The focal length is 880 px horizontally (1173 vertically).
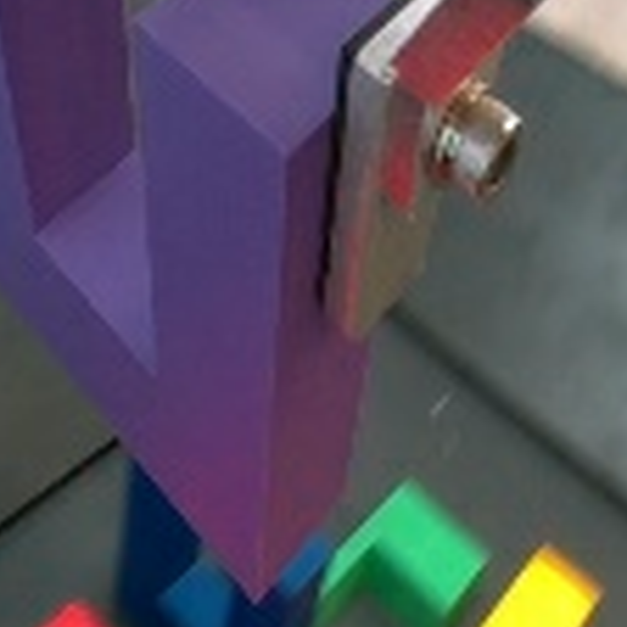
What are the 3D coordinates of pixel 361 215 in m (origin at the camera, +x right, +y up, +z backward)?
(0.006, 0.010, -0.123)

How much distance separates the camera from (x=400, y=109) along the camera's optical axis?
0.367ft

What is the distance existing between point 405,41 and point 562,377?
1.829ft

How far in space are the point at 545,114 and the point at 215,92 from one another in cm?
60.8

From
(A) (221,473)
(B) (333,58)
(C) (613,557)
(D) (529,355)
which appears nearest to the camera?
(B) (333,58)

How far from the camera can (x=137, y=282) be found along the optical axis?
0.18m

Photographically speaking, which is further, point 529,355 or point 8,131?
point 529,355

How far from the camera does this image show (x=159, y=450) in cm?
18.6

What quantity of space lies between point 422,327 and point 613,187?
0.16 m

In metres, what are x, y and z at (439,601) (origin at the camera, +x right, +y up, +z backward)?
(0.068, -0.119, -0.483)

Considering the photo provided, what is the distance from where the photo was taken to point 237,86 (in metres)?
0.12

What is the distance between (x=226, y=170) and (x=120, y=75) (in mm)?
73

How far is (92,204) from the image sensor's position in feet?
0.63

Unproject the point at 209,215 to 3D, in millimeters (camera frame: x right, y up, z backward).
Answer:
(-16, 11, -133)

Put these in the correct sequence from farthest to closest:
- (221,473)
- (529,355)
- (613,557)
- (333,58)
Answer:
(529,355) → (613,557) → (221,473) → (333,58)

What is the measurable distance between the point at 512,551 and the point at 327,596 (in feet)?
0.49

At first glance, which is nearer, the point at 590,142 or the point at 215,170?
the point at 215,170

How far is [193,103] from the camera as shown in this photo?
123 millimetres

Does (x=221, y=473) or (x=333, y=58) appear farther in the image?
(x=221, y=473)

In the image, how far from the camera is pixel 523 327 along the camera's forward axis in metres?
0.66

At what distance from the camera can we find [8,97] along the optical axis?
0.542 ft

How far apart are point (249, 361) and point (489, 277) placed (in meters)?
0.55

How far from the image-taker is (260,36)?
0.409 ft
